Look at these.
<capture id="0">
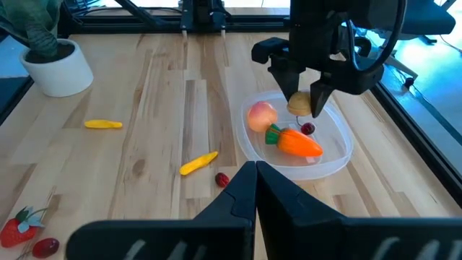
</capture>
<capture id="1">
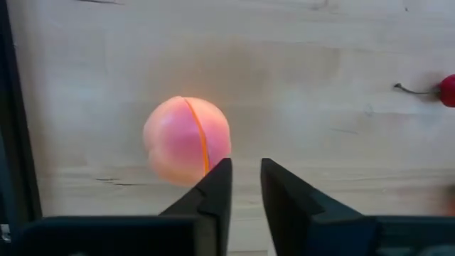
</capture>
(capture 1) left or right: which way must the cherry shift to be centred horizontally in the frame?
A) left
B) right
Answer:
A
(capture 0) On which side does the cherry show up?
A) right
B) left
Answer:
B
